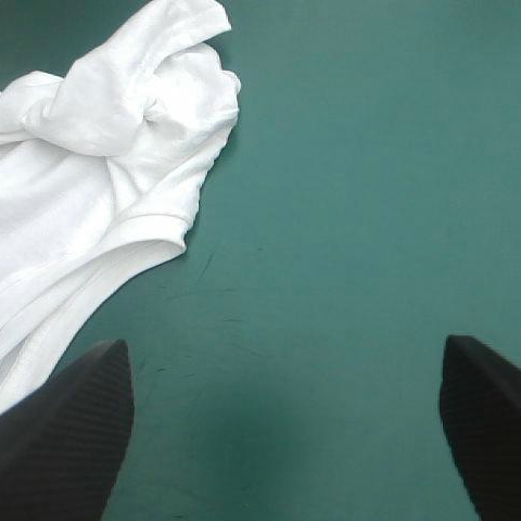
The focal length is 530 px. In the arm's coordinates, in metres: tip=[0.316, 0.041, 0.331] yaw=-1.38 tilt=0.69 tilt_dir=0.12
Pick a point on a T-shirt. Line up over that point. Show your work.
T-shirt: pixel (59, 185)
Spot straight below the gripper: (251, 404)
Offset right in the picture ≈ -0.144 m
Offset up in the picture ≈ 0.148 m
Picture right, in the arm's axes = (cos(yaw), sin(yaw)) = (cos(-1.38), sin(-1.38)) = (0.190, -0.982)
Picture up, in the arm's axes = (-sin(yaw), cos(yaw)) = (0.982, 0.190)
Move = offset right × picture right + offset up × picture up = -0.144 × (0.190, -0.982) + 0.148 × (0.982, 0.190) = (0.118, 0.170) m
Target = tip + move = (0.316, 0.041) + (0.118, 0.170) = (0.434, 0.211) m
Distance to move = √(0.118² + 0.170²) = 0.207 m
Lined up before the move (within 0.02 m)? 0.207 ≥ 0.02, so no
